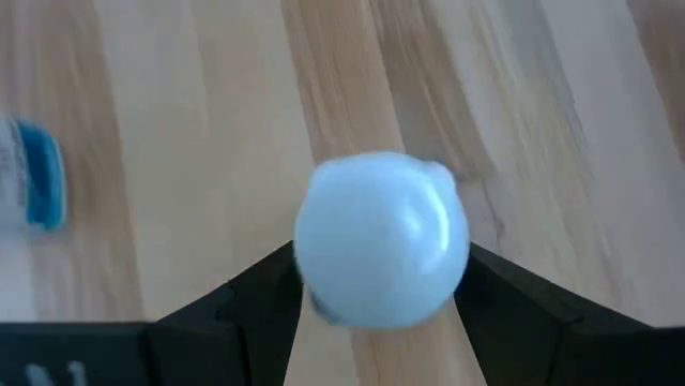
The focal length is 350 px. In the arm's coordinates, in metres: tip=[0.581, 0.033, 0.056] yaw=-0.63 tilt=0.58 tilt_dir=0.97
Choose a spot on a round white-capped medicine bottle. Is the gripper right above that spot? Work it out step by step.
Round white-capped medicine bottle: pixel (381, 238)
Where the gripper would land: (379, 254)
Error right in the image ≈ -0.003 m
Error up in the image ≈ 0.002 m
Image right, in the arm's axes = (cos(yaw), sin(yaw)) = (cos(-0.63), sin(-0.63)) = (0.808, -0.589)
Image up, in the arm's axes = (-sin(yaw), cos(yaw)) = (0.589, 0.808)
Move = error right × image right + error up × image up = -0.003 × (0.808, -0.589) + 0.002 × (0.589, 0.808) = (-0.001, 0.003) m
New position = tip + move = (0.581, 0.033) + (-0.001, 0.003) = (0.580, 0.036) m
Length of the move = √((-0.001)² + 0.003²) = 0.003 m
Lined up (within 0.02 m)? 0.003 < 0.02, so yes
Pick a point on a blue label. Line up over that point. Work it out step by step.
Blue label: pixel (33, 177)
Where the gripper would land: (379, 254)
Error right in the image ≈ -0.137 m
Error up in the image ≈ 0.031 m
Image right, in the arm's axes = (cos(yaw), sin(yaw)) = (cos(-0.63), sin(-0.63)) = (0.808, -0.589)
Image up, in the arm's axes = (-sin(yaw), cos(yaw)) = (0.589, 0.808)
Move = error right × image right + error up × image up = -0.137 × (0.808, -0.589) + 0.031 × (0.589, 0.808) = (-0.092, 0.106) m
New position = tip + move = (0.581, 0.033) + (-0.092, 0.106) = (0.489, 0.139) m
Length of the move = √((-0.092)² + 0.106²) = 0.140 m
Lined up already (within 0.02 m)? 0.140 ≥ 0.02, so no
